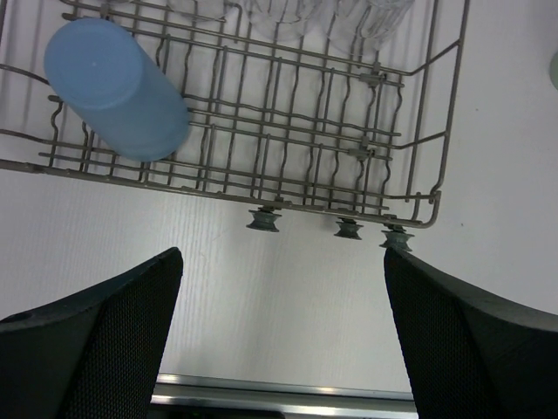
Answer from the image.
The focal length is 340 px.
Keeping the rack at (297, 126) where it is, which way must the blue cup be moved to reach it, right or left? right
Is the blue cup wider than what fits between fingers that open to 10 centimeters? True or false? false
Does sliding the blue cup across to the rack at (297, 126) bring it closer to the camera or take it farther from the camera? farther
